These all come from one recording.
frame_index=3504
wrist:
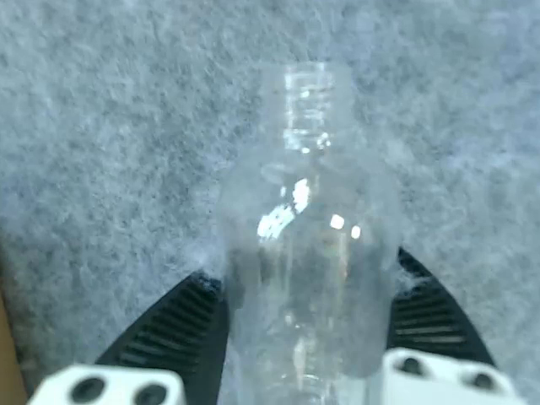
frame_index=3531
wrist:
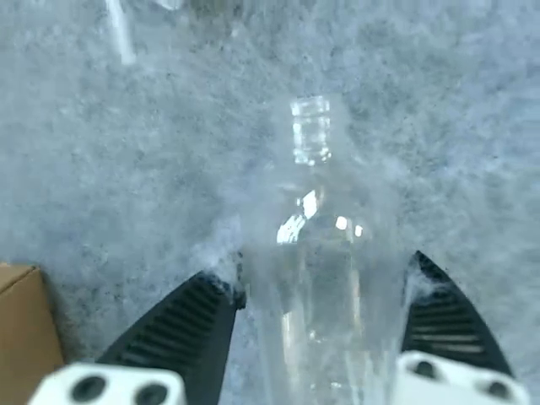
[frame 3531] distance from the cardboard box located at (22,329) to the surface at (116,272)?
Close to 35 mm.
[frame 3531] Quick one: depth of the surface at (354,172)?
Roughly 116 mm.
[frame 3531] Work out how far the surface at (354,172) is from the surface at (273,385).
Straight line: 88 mm.
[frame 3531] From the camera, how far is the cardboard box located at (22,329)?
Maybe 130 mm.
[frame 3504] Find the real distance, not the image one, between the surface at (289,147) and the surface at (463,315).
That's roughly 60 mm.
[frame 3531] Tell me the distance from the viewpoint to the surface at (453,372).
Estimated at 73 mm.
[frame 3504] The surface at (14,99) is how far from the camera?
It's roughly 110 mm from the lens.
